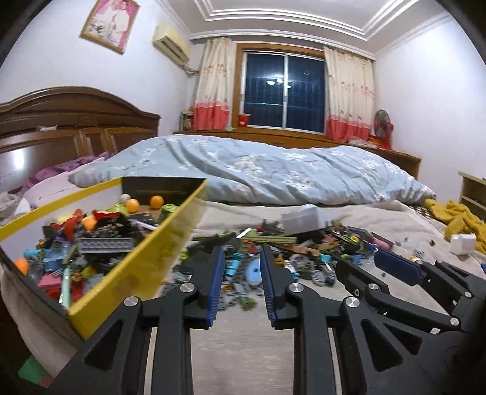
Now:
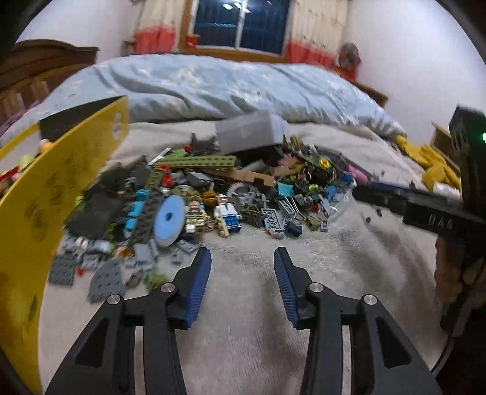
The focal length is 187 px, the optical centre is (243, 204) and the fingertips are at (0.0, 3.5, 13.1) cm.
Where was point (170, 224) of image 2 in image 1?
[257, 274]
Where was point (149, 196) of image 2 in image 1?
[243, 257]
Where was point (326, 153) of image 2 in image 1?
[356, 232]
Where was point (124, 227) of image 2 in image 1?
[225, 273]
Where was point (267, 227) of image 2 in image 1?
[314, 280]
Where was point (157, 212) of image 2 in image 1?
[247, 267]
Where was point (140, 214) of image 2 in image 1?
[237, 267]
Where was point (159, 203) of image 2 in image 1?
[249, 262]
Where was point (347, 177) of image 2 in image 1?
[371, 247]
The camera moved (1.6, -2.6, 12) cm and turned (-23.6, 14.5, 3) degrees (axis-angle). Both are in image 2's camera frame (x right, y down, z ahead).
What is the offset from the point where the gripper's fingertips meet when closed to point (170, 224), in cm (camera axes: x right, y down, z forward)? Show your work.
In image 1: (257, 274)
Lens distortion: too large to triangulate
Depth ≈ 14.7 cm
Right of the camera ≈ -6.0 cm
Down from the camera ≈ 1.7 cm
From the fingertips = (right, down, depth) - fingertips = (-6.0, 1.7, 14.7) - (0.0, 3.5, 13.1) = (-6.0, -1.8, 1.6) cm
Would closing now pinch that exact spot? no
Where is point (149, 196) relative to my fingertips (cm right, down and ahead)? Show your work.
In image 1: (243, 257)
Lens distortion: too large to triangulate
Depth ≈ 15.7 cm
Right of the camera ≈ -8.6 cm
Down from the camera ≈ -0.7 cm
From the fingertips = (right, down, depth) - fingertips = (-8.6, -0.7, 15.7) - (0.0, 3.5, 13.1) = (-8.6, -4.2, 2.6) cm
Would closing now pinch that exact spot? no
